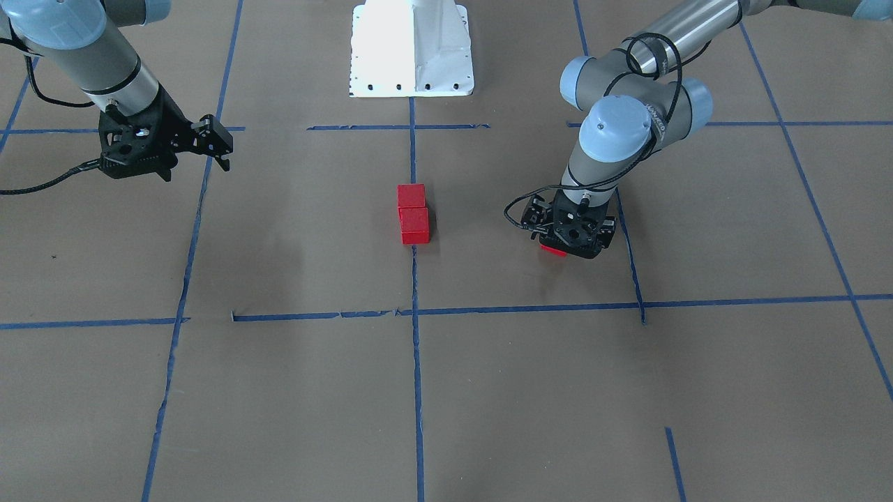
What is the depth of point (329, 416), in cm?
76.0
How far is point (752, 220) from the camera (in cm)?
94.2
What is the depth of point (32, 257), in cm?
84.5
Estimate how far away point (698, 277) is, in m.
0.88
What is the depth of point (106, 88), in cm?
54.3
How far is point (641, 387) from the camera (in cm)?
80.1
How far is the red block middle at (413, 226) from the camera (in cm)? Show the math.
Real size ≈ 6.5 cm
Endpoints: (413, 208), (413, 244)
Size in the image = 244 − 208 = 36 px
Focal length ≈ 480 px
Distance = focal length × real size / size in the image = 480 × 6.5 / 36 = 86.7 cm
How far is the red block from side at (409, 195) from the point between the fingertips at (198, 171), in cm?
34.2
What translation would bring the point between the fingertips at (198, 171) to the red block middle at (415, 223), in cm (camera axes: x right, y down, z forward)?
33.4, 7.5, 9.3
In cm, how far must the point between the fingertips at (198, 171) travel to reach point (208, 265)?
18.1
